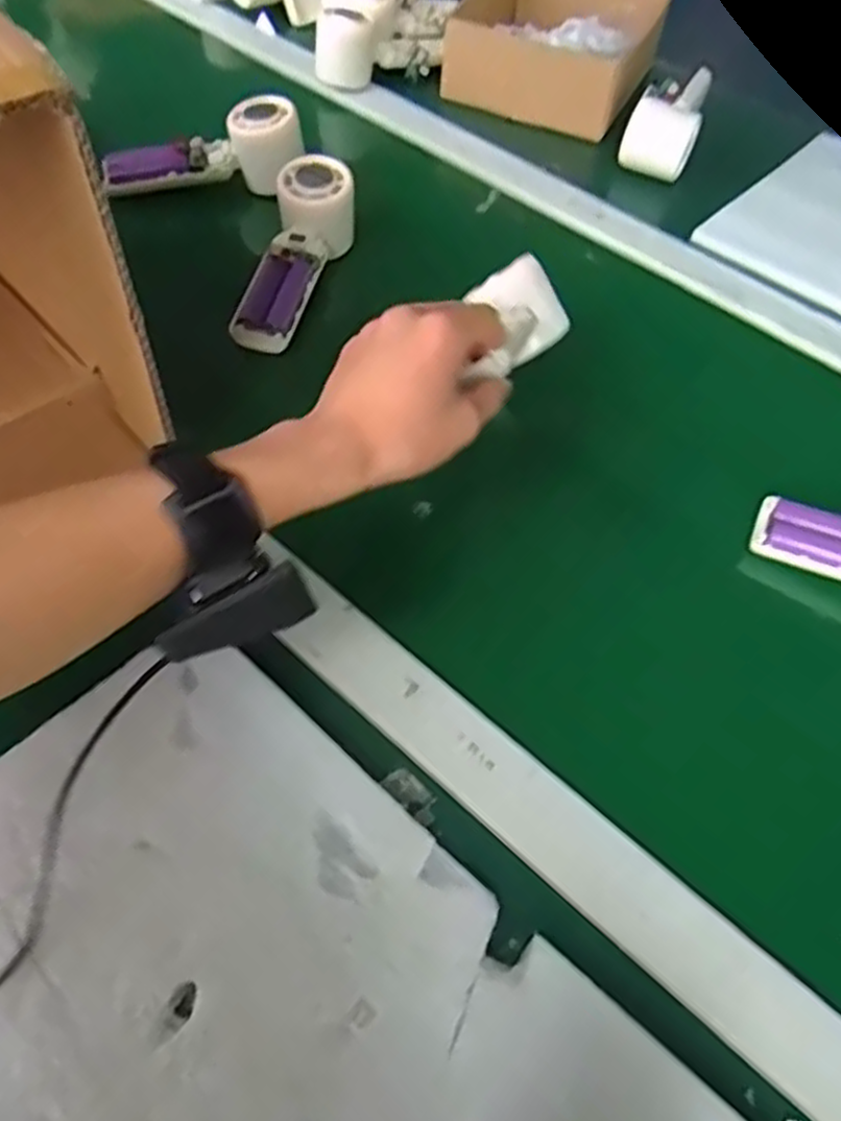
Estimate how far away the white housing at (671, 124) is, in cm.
73.4
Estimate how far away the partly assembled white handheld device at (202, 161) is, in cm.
65.4
